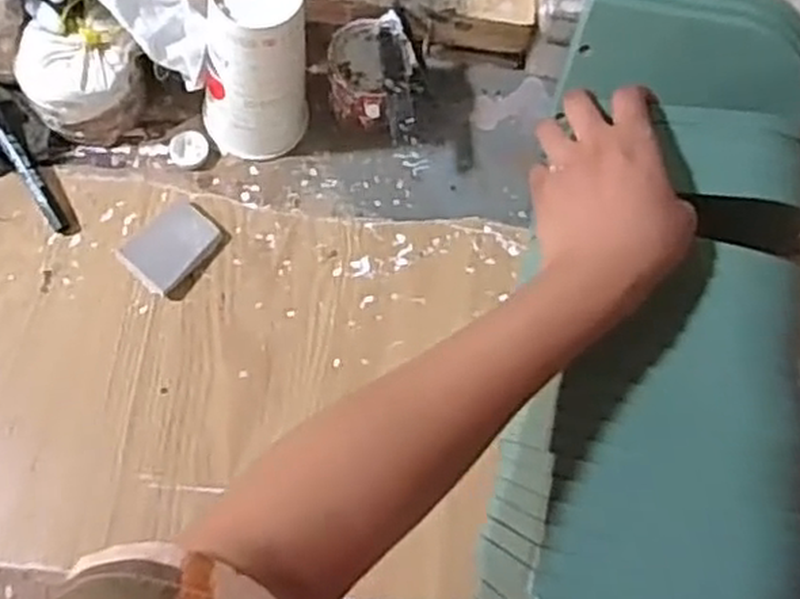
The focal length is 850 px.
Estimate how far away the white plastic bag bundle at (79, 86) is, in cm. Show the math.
Edge pixels: (93, 10), (93, 145)
True size ≈ 10.5 cm
Size in pixels = 145 - 10 = 135 px
Distance = focal length · true size / size in pixels = 850 · 10.5 / 135 = 66.1 cm
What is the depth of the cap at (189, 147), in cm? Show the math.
Edge pixels: (167, 149), (211, 149)
True size ≈ 3.6 cm
Size in pixels = 211 - 167 = 44 px
Distance = focal length · true size / size in pixels = 850 · 3.6 / 44 = 69.5 cm
